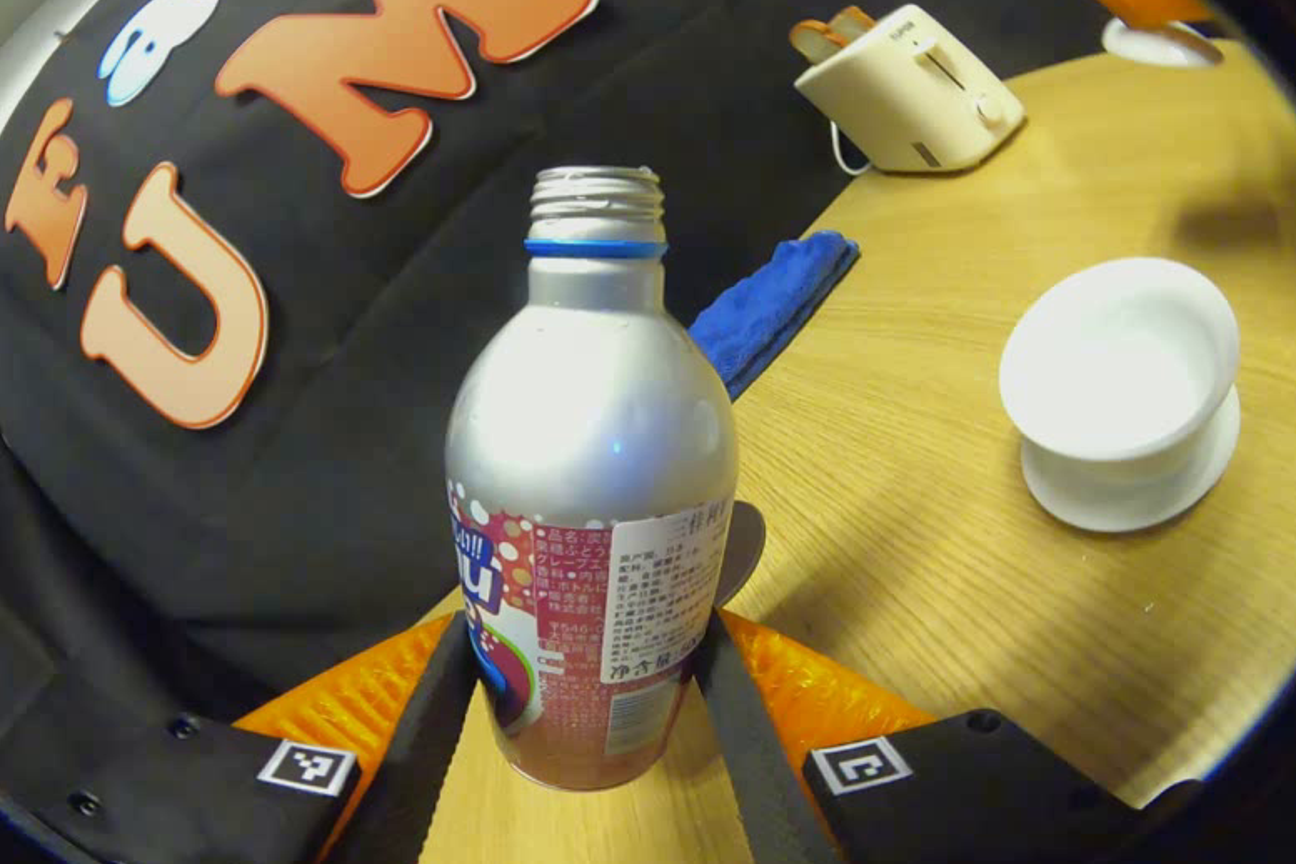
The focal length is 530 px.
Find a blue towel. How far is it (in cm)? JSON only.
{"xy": [763, 307], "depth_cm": 42.4}
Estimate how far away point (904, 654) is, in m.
0.127
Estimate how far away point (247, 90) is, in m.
0.426
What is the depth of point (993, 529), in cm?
13.4
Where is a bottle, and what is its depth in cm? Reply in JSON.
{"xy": [592, 424], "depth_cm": 8.8}
